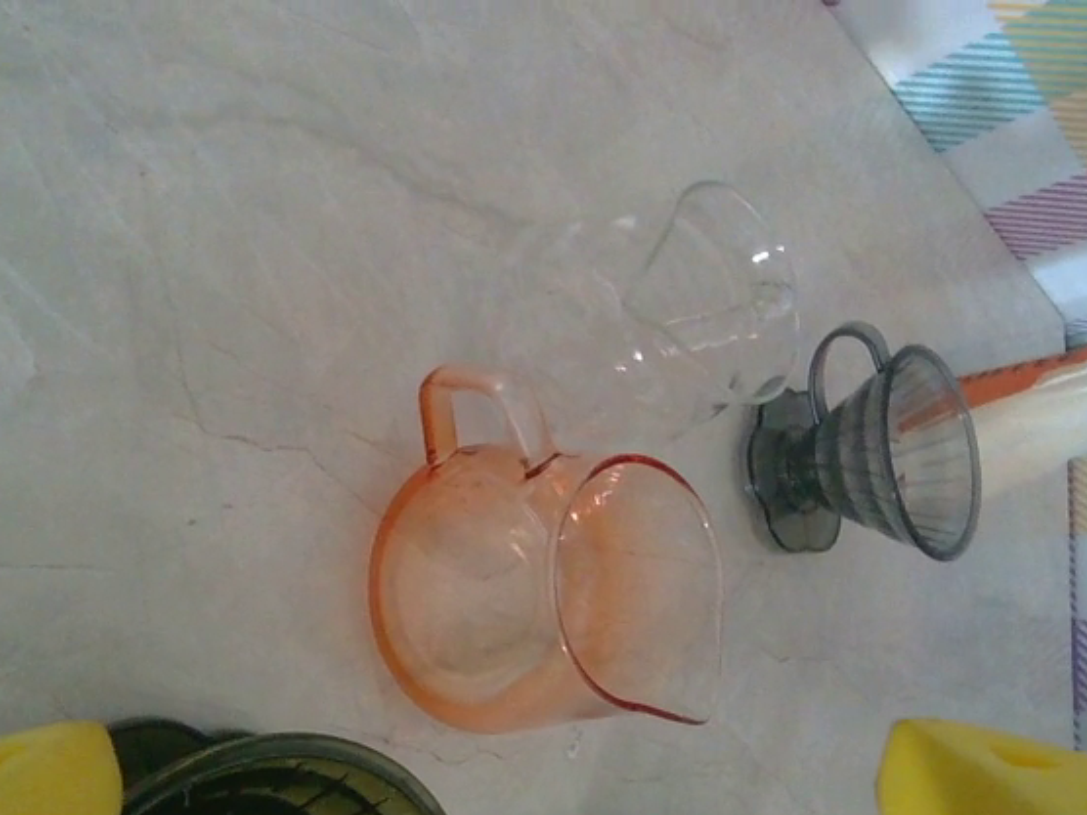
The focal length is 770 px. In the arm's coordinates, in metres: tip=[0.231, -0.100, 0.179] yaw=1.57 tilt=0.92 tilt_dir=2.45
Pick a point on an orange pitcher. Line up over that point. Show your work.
Orange pitcher: at (495, 581)
Going straight down, the gripper lands at: (127, 692)
Offset right in the picture ≈ 0.129 m
Offset up in the picture ≈ 0.035 m
Picture right, in the arm's axes = (cos(yaw), sin(yaw)) = (cos(1.57), sin(1.57)) = (0.001, 1.000)
Picture up, in the arm's axes = (-sin(yaw), cos(yaw)) = (-1.000, 0.001)
Move = offset right · picture right + offset up · picture up = 0.129 · (0.001, 1.000) + 0.035 · (-1.000, 0.001) = (-0.035, 0.129) m
Goal = tip + move = (0.231, -0.100) + (-0.035, 0.129) = (0.196, 0.029) m
Length of the move = √((-0.035)² + 0.129²) = 0.134 m
Already lined up (within 0.02 m)? 0.134 ≥ 0.02, so no
